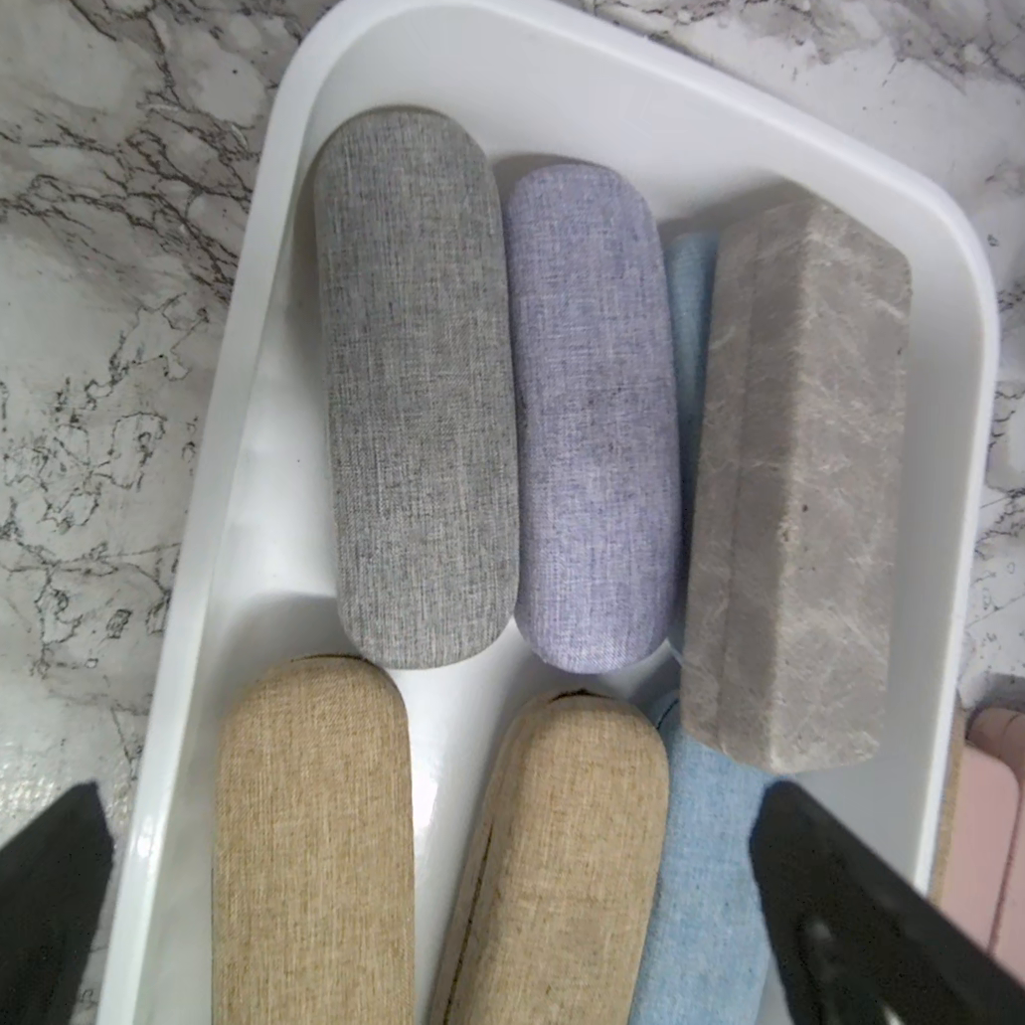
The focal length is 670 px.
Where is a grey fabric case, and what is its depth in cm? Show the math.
Position in the image: (414, 297)
Opposite edges: (327, 393), (512, 382)
Size in pixels = √((512 − 327)² + (393 − 382)²) = 185 px
Actual size ≈ 5.6 cm
Distance from the camera = focal length × actual size ÷ size in pixels = 670 × 5.6 ÷ 185 = 20.3 cm
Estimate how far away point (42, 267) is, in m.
0.20
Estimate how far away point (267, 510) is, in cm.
21.3
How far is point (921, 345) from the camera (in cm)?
23.0
